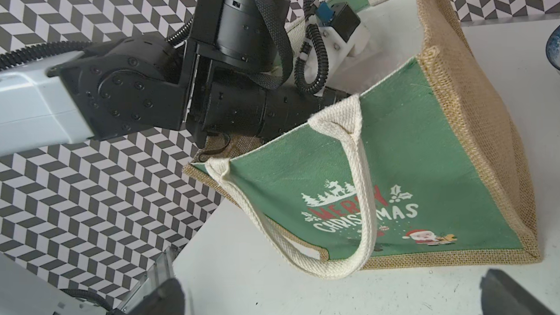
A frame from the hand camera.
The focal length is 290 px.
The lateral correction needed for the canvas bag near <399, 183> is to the right.
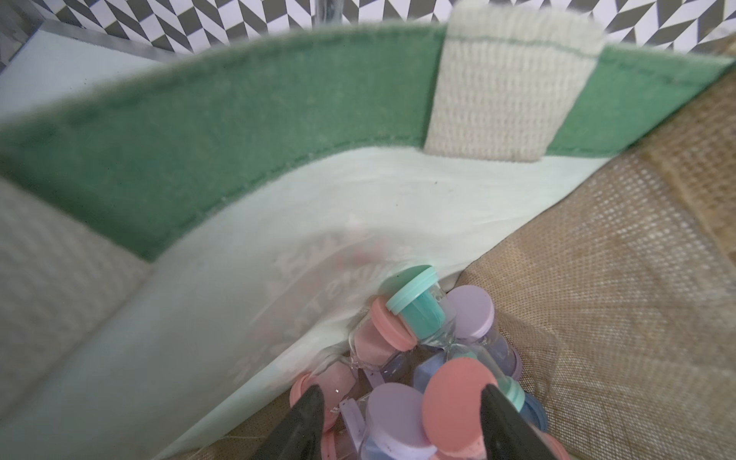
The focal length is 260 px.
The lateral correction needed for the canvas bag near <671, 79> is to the right.
